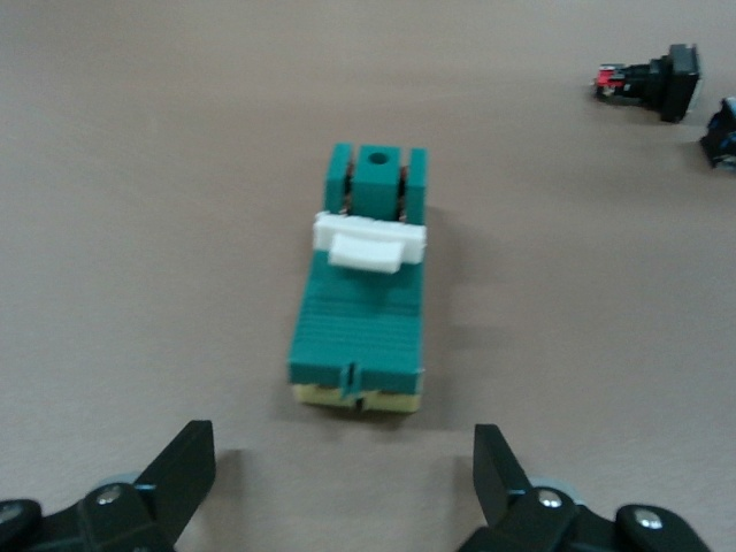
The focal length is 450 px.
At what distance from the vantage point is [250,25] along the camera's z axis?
410 mm

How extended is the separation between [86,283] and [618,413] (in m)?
0.228

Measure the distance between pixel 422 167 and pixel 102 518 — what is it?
15.4 centimetres

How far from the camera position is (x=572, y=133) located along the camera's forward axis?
0.291 meters

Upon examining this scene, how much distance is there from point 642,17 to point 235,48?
0.392 m

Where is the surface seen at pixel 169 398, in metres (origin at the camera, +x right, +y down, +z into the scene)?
(-0.075, 0.044, 0.164)

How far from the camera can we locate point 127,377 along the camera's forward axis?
0.557 feet

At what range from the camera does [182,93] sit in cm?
32.1

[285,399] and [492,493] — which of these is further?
[285,399]

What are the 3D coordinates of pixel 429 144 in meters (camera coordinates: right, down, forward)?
(0.037, -0.086, 0.281)

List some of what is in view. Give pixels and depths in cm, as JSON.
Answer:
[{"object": "switch", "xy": [359, 312], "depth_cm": 15.4}, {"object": "white lever", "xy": [370, 242], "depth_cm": 15.1}]

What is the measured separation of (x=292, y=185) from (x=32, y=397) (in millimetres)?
153

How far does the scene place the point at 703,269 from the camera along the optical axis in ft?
0.693

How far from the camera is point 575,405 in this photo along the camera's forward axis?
16.4cm

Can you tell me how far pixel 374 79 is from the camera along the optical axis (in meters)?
0.340

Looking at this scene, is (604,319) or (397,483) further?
(604,319)

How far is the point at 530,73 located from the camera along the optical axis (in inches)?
13.80

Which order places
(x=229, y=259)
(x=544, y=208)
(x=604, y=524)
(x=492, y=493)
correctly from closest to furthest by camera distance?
(x=604, y=524)
(x=492, y=493)
(x=229, y=259)
(x=544, y=208)
